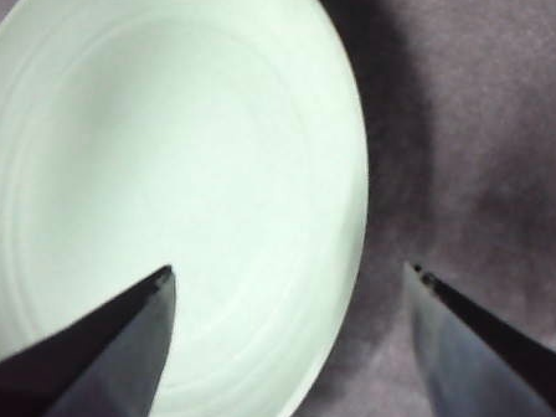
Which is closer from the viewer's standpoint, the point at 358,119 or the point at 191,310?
the point at 358,119

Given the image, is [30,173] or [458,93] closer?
[458,93]

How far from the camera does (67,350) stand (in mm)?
91

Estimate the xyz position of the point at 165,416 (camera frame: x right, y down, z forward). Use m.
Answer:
(-0.039, 0.072, 0.202)

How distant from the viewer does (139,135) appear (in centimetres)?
22.7

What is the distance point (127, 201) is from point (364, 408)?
11.9 centimetres

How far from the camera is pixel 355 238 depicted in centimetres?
15.9

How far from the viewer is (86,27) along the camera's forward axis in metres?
0.234

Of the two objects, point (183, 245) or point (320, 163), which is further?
point (183, 245)

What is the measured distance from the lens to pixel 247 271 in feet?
0.646

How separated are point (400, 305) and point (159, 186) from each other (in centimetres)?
10.3

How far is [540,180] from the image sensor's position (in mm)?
156

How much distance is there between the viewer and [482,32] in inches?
6.58

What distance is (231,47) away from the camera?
207mm

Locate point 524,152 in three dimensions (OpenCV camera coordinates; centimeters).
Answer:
(7.1, -1.6, 15.9)

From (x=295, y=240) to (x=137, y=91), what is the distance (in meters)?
0.096

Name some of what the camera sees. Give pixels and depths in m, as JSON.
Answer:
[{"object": "green plate", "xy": [143, 175], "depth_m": 0.224}]

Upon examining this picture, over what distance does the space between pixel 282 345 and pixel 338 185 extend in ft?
0.180
